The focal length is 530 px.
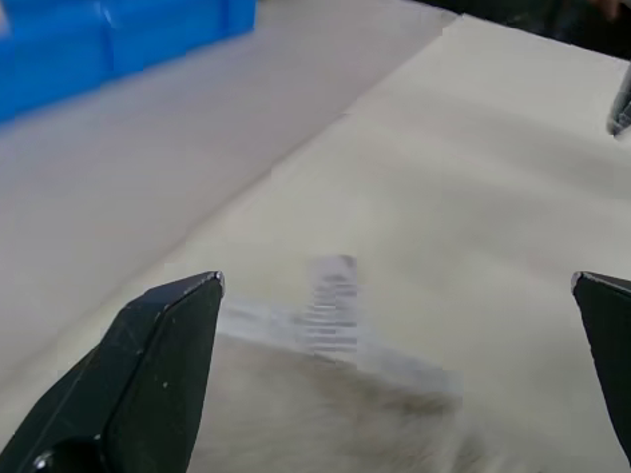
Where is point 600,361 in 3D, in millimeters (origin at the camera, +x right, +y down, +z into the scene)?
(51, 22, 90)

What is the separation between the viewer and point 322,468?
0.180 meters

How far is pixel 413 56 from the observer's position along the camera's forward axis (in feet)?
1.733

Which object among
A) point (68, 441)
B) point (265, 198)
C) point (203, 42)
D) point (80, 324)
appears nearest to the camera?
point (68, 441)

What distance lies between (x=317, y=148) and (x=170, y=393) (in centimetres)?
31.6

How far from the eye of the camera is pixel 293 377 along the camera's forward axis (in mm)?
213

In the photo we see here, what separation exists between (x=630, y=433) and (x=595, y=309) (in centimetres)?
2.3

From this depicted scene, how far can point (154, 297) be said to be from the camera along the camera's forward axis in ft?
0.270

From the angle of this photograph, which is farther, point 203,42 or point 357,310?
point 203,42

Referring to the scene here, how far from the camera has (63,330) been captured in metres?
0.240

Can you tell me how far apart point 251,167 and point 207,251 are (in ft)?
0.293

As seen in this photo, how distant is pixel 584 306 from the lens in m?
0.097

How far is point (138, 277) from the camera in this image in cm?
27.0

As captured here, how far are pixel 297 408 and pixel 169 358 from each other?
13.4cm

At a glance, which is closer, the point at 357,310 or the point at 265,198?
the point at 357,310

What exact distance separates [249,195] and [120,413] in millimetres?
271

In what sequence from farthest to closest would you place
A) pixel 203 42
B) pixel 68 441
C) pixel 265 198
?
pixel 203 42 → pixel 265 198 → pixel 68 441

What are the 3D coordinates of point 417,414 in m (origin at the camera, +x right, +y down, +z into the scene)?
(0.040, 0.069, 0.199)

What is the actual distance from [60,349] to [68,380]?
184 mm

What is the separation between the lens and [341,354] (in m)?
0.223

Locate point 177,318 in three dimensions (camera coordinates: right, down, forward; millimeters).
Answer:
(-20, 12, 80)

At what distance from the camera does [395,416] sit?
198 millimetres

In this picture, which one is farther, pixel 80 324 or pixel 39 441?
pixel 80 324
